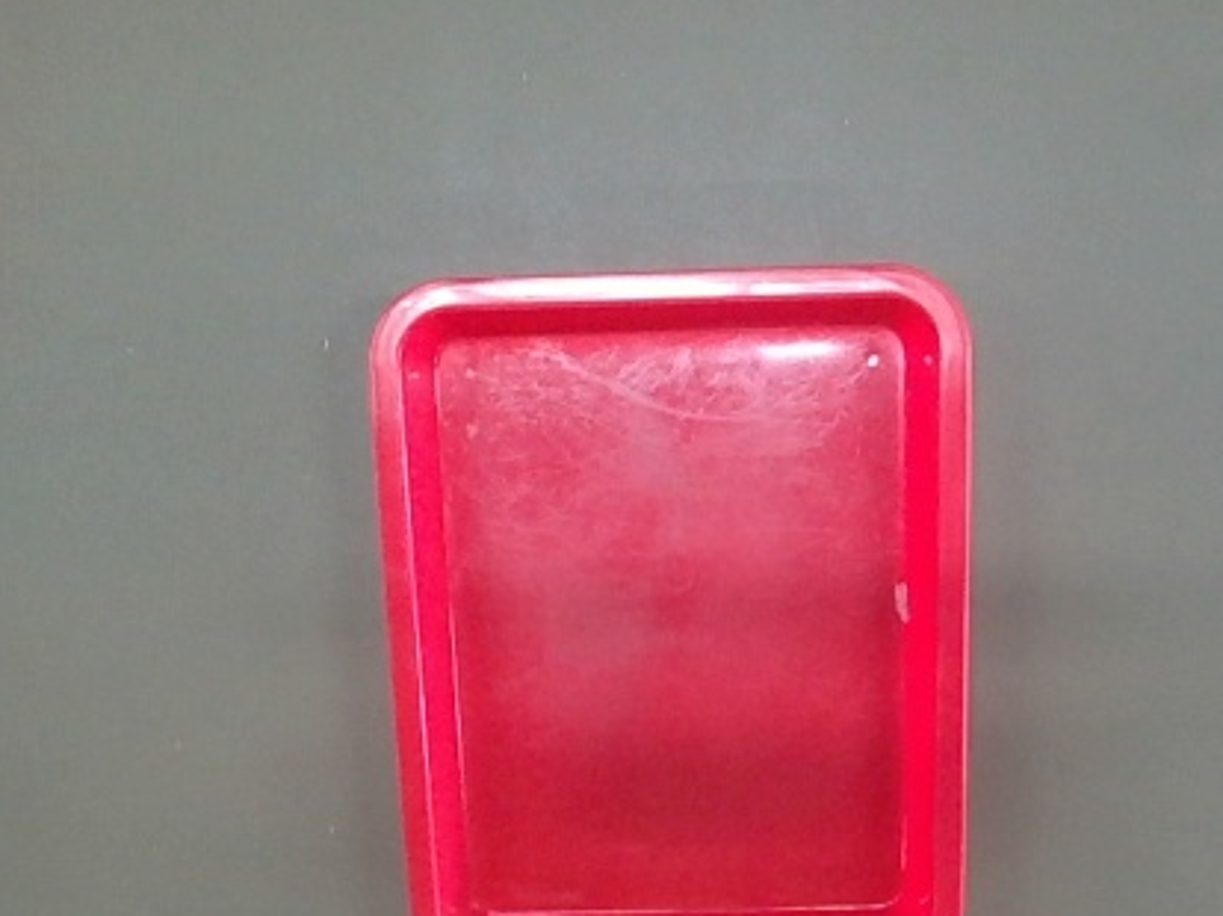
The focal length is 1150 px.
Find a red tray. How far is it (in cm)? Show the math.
Pixel: (675, 494)
Edges: (391, 630), (965, 621)
Apparent span = √((965 - 391)² + (630 - 621)²) = 574 px
Physical span ≈ 26.8 cm
Distance = focal length · physical span / apparent span = 1150 · 26.8 / 574 = 53.7 cm
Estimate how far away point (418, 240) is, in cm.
52.8
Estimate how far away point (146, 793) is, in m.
0.58
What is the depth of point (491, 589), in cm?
55.4
